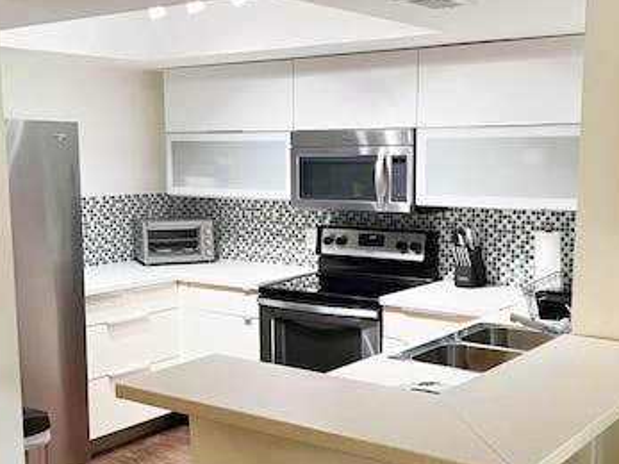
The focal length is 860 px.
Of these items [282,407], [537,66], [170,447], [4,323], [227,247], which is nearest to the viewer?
[282,407]

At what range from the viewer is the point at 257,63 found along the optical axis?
4.73 meters

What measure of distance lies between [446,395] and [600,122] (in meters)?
0.97

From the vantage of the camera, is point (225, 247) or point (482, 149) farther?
point (225, 247)

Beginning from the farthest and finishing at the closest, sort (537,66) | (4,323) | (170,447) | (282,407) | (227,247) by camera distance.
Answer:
(227,247) → (170,447) → (537,66) → (4,323) → (282,407)

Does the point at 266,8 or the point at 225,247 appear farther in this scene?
the point at 225,247

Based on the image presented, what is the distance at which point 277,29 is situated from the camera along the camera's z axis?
4.31 meters

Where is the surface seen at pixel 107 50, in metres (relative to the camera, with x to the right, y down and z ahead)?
(-1.07, -0.96, 4.62)

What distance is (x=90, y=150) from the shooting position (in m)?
5.00

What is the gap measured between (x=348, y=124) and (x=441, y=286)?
3.11ft

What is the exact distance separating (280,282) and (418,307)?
0.95 m

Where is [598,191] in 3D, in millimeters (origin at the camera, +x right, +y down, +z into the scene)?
(811, -112, 2406)

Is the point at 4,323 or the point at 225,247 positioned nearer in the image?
the point at 4,323

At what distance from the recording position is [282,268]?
16.5 ft

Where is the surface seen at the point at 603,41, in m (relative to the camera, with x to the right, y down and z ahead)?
(0.80, -0.52, 2.36)

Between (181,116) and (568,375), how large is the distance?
3.52 m

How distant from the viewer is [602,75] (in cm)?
237

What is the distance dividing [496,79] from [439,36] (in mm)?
352

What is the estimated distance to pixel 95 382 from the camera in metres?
4.35

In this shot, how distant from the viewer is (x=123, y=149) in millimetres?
5209

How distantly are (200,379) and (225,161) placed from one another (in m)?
3.02

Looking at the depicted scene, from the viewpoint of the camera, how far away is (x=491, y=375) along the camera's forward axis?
208 centimetres

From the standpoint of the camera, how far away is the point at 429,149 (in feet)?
13.6
